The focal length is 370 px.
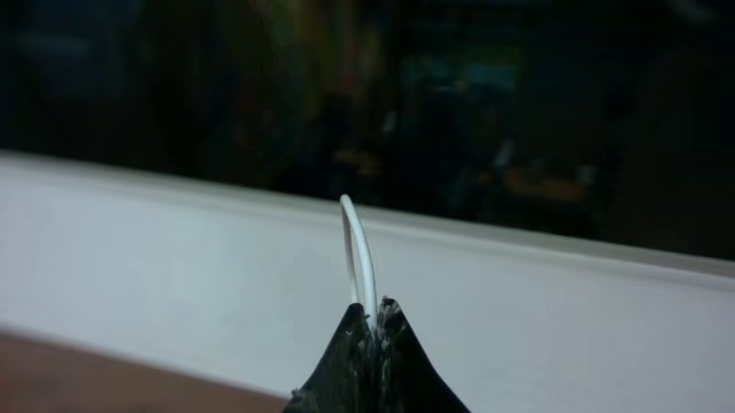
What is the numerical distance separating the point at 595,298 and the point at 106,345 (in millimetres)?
914

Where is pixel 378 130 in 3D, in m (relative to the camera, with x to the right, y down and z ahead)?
(0.022, -0.117, 0.585)

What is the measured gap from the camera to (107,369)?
2.390 ft

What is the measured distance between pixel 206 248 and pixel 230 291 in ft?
0.29

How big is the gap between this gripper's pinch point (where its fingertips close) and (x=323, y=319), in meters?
0.57

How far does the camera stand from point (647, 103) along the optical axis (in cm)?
50.0

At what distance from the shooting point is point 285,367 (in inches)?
26.90

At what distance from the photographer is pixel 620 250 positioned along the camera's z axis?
1.714 feet

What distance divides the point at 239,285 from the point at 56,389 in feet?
1.31

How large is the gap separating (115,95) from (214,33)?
0.23m

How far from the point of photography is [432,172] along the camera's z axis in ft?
1.92

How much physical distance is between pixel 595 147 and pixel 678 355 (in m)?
0.32

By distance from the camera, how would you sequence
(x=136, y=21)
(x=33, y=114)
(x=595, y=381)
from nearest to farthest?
1. (x=595, y=381)
2. (x=136, y=21)
3. (x=33, y=114)

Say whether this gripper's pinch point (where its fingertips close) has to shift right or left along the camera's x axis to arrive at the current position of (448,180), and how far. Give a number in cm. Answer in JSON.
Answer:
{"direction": "right", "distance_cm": 13.2}

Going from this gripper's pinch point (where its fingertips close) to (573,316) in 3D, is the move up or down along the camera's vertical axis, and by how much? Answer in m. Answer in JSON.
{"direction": "down", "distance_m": 0.130}

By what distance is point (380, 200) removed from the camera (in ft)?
2.03

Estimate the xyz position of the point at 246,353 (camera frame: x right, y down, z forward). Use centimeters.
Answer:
(-22.0, 27.9, 69.3)

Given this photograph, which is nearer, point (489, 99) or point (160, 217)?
point (489, 99)

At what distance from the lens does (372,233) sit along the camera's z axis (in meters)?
0.58

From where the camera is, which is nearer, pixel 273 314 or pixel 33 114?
pixel 273 314

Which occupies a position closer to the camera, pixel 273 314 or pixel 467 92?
pixel 467 92

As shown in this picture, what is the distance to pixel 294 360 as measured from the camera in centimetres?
67.4

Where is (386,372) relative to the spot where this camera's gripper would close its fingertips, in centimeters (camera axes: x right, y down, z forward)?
(0.4, -0.7, -3.2)

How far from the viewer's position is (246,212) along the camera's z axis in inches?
24.03

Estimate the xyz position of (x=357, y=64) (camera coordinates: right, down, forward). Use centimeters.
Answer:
(-1.0, -21.2, 56.2)

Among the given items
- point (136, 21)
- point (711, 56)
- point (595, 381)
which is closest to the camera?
point (711, 56)

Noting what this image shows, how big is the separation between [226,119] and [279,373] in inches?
18.46
